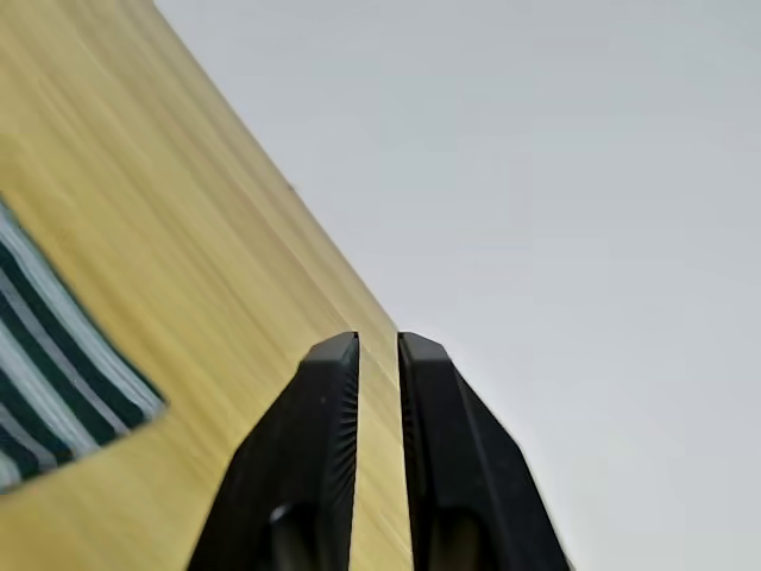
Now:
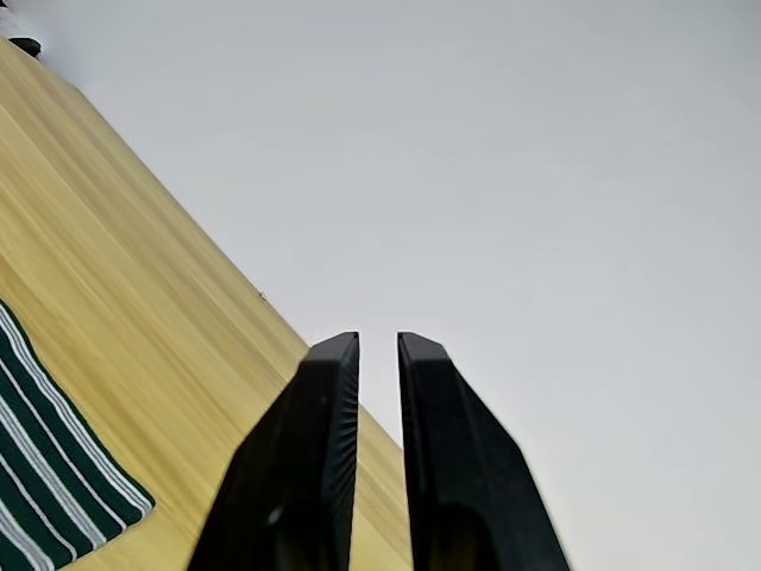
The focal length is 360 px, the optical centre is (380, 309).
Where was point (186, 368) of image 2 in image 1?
[200, 255]
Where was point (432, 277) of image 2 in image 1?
[505, 190]
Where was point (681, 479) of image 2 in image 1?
[755, 459]
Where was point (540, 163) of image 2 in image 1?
[679, 45]
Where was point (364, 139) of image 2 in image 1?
out of view
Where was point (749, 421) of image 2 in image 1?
out of view
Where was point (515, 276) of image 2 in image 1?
[613, 198]
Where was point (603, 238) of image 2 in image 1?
[740, 160]
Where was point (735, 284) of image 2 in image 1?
out of view
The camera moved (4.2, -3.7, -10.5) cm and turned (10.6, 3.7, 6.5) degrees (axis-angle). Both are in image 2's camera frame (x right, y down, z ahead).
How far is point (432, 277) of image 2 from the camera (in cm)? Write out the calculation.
Same point in image 1: (505, 190)
Lens distortion: small
With the camera's turn undone = (505, 190) rotated by (-10.6, -3.7, -6.5) degrees = (465, 251)
Shift in x = 465 − 432 = 33 px
Pixels from centre = 465 − 380 = 85 px
Depth = (focal length × move right − pixels from centre × move ahead) ÷ shift = (360 × 4.2 − 85 × (-10.5)) ÷ 33 = (1512 − (-892.5)) ÷ 33 = 2404.5 ÷ 33 = 72.9 cm
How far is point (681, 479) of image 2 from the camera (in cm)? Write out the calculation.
Same point in image 1: (755, 459)
Lens distortion: too large to triangulate
Depth ≈ 67.6 cm
